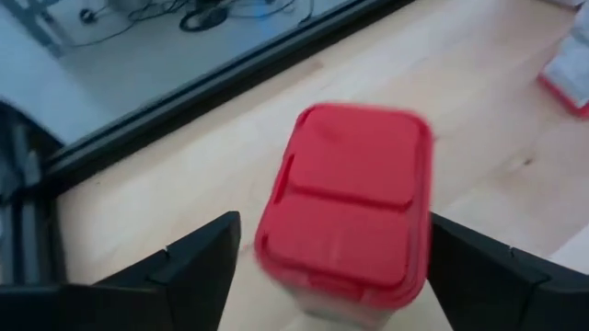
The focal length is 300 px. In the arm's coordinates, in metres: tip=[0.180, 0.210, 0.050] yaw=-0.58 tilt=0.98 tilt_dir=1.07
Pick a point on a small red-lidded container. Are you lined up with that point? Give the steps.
Small red-lidded container: at (345, 199)
Going straight down, the gripper lands at: (324, 220)
Offset right in the picture ≈ 0.008 m
Offset up in the picture ≈ -0.004 m
Picture right, in the arm's axes = (cos(yaw), sin(yaw)) = (cos(-0.58), sin(-0.58)) = (0.836, -0.548)
Picture up, in the arm's axes = (-sin(yaw), cos(yaw)) = (0.548, 0.836)
Move = offset right × picture right + offset up × picture up = 0.008 × (0.836, -0.548) + (-0.004) × (0.548, 0.836) = (0.004, -0.008) m
Target = tip + move = (0.180, 0.210) + (0.004, -0.008) = (0.184, 0.202) m
Length of the move = √(0.004² + (-0.008)²) = 0.009 m
Lined up (within 0.02 m)? 0.009 < 0.02, so yes
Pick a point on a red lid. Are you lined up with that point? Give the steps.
Red lid: at (419, 211)
Going straight down, the gripper lands at: (324, 220)
Offset right in the picture ≈ 0.028 m
Offset up in the picture ≈ -0.009 m (measured in the arm's xy plane; from this camera angle, the point appears above the landing spot)
Picture right, in the arm's axes = (cos(yaw), sin(yaw)) = (cos(-0.58), sin(-0.58)) = (0.836, -0.548)
Picture up, in the arm's axes = (-sin(yaw), cos(yaw)) = (0.548, 0.836)
Move = offset right × picture right + offset up × picture up = 0.028 × (0.836, -0.548) + (-0.009) × (0.548, 0.836) = (0.018, -0.023) m
Target = tip + move = (0.180, 0.210) + (0.018, -0.023) = (0.198, 0.187) m
Length of the move = √(0.018² + (-0.023)²) = 0.029 m
Lined up (within 0.02 m)? 0.029 ≥ 0.02, so no
